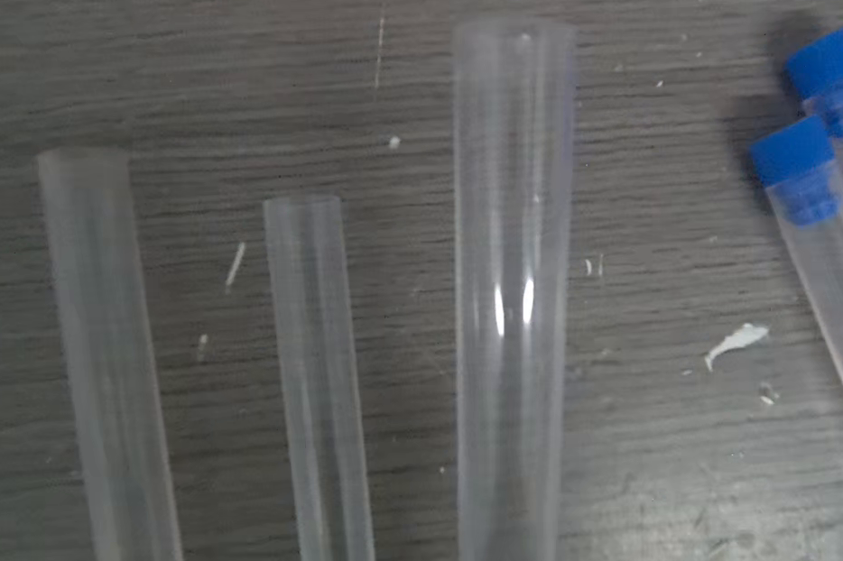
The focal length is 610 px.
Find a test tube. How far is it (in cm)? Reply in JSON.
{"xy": [84, 178], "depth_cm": 12.8}
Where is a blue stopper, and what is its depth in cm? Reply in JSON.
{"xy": [794, 155], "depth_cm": 12.8}
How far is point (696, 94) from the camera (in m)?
0.138
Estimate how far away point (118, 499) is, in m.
0.128
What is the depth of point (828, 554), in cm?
13.9
